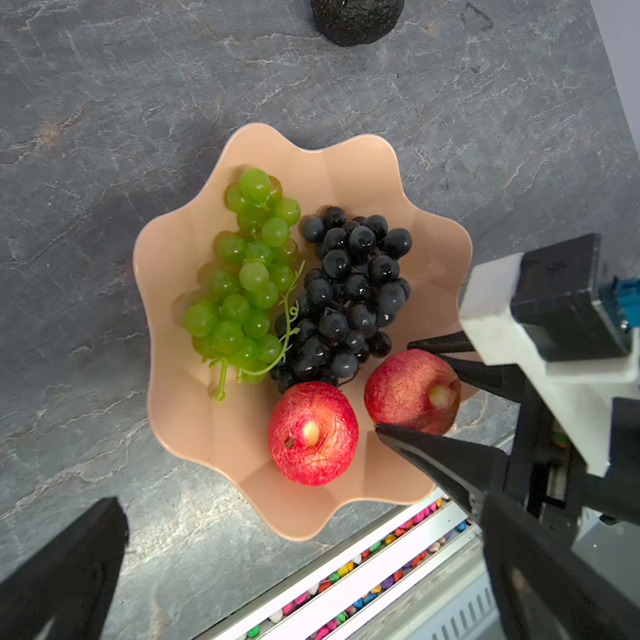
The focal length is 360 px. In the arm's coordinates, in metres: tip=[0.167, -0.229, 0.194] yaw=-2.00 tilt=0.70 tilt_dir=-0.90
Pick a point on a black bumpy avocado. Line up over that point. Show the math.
Black bumpy avocado: pixel (354, 23)
Spot straight below the gripper: (210, 438)
Offset right in the image ≈ 0.113 m
Offset up in the image ≈ 0.312 m
Image right, in the arm's axes = (cos(yaw), sin(yaw)) = (cos(-2.00), sin(-2.00)) = (-0.416, -0.909)
Image up, in the arm's axes = (-sin(yaw), cos(yaw)) = (0.909, -0.416)
Move = offset right * image right + offset up * image up = 0.113 * (-0.416, -0.909) + 0.312 * (0.909, -0.416) = (0.237, -0.233) m
Goal = tip + move = (0.167, -0.229) + (0.237, -0.233) = (0.404, -0.462) m
Distance to move = sqrt(0.237^2 + (-0.233)^2) = 0.332 m
Lined up before the move (within 0.02 m)? 0.332 >= 0.02, so no
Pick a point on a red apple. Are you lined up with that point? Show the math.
Red apple: pixel (311, 430)
Spot straight below the gripper: (210, 438)
Offset right in the image ≈ 0.055 m
Offset up in the image ≈ 0.004 m
Image right, in the arm's axes = (cos(yaw), sin(yaw)) = (cos(-2.00), sin(-2.00)) = (-0.416, -0.909)
Image up, in the arm's axes = (-sin(yaw), cos(yaw)) = (0.909, -0.416)
Move = offset right * image right + offset up * image up = 0.055 * (-0.416, -0.909) + 0.004 * (0.909, -0.416) = (-0.019, -0.052) m
Goal = tip + move = (0.167, -0.229) + (-0.019, -0.052) = (0.148, -0.281) m
Distance to move = sqrt((-0.019)^2 + (-0.052)^2) = 0.055 m
Lined up (within 0.02 m)? 0.055 >= 0.02, so no
